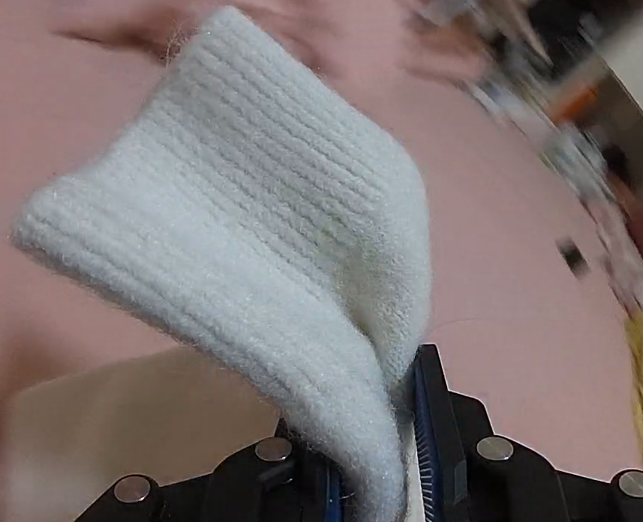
The surface at (275, 25) and the surface at (97, 178) differ in depth, and the closer of them is the surface at (97, 178).
The surface at (142, 82) lies at roughly 420 mm from the camera.
The distance of the surface at (142, 82) from the surface at (275, 25) is about 163 mm.
